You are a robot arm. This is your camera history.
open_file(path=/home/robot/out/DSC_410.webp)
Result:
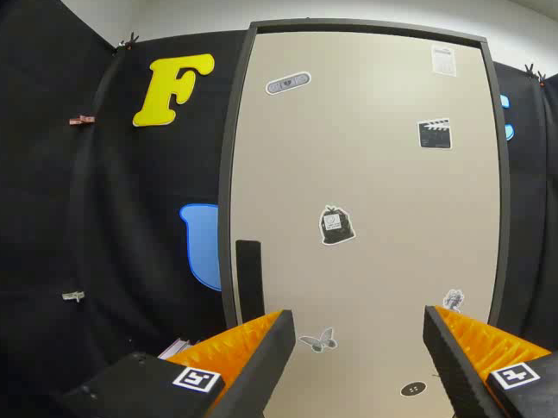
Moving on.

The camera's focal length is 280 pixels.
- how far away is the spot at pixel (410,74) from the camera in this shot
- It's 30.4 cm away.
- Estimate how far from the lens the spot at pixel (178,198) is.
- Somewhere near 83.8 cm.
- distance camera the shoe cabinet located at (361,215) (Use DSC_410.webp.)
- Approximately 31.9 cm.
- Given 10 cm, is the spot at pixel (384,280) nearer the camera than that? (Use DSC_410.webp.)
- nope
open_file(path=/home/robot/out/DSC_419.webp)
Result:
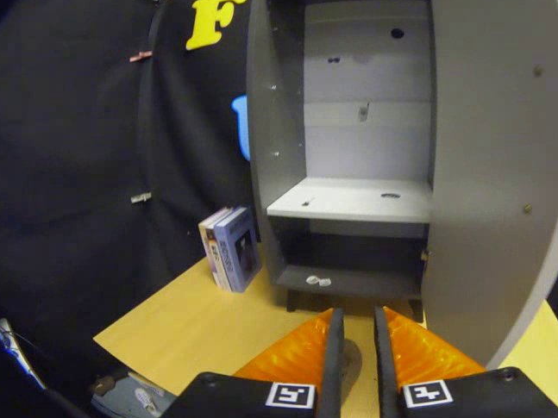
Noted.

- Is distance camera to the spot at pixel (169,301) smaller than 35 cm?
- nope
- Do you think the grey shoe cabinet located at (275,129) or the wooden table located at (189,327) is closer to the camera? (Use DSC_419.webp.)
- Closer: the grey shoe cabinet
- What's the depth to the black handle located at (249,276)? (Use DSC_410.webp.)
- Looks like 34.9 cm.
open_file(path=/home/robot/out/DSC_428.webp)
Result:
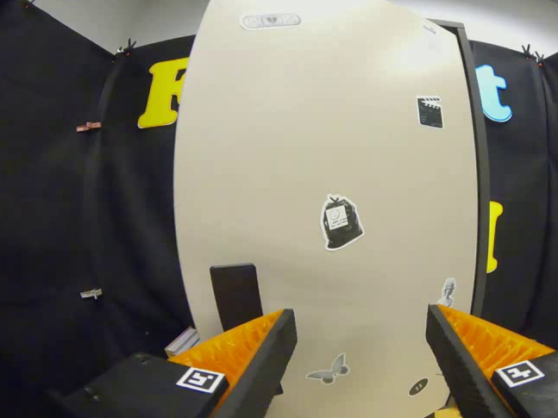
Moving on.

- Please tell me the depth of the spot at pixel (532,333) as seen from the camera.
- It's about 70.3 cm away.
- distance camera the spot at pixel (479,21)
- The spot at pixel (479,21) sits about 67.4 cm away.
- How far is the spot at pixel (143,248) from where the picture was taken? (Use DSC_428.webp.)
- I'd say 85.6 cm.
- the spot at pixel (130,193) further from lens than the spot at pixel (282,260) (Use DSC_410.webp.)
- yep
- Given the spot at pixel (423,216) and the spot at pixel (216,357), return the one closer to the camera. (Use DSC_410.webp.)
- It looks like the spot at pixel (216,357) is nearer.
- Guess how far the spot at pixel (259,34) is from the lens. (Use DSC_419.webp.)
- The spot at pixel (259,34) sits about 42.2 cm away.
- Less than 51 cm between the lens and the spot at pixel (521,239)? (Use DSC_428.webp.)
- nope
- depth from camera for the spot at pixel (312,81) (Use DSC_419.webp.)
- Its depth is about 67.4 cm.
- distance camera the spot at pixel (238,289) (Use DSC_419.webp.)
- It's 79.3 cm away.
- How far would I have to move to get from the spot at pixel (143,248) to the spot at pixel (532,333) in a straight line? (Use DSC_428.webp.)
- I'd say 152.7 cm.
